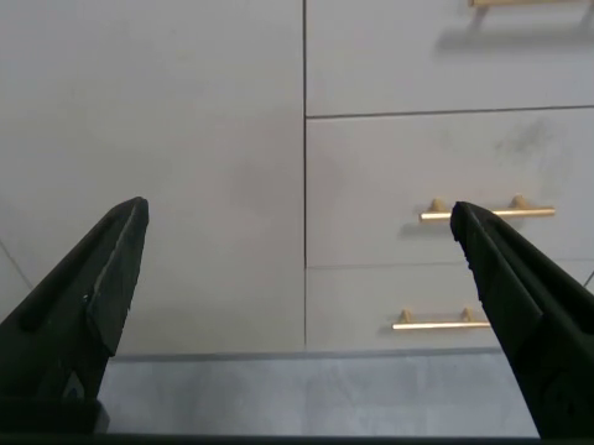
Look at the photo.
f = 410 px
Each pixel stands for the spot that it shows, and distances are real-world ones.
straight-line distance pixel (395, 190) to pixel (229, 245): 171 mm
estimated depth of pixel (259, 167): 352 mm
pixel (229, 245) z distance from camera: 414 mm
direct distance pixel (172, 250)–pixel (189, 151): 123 mm
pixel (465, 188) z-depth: 375 mm
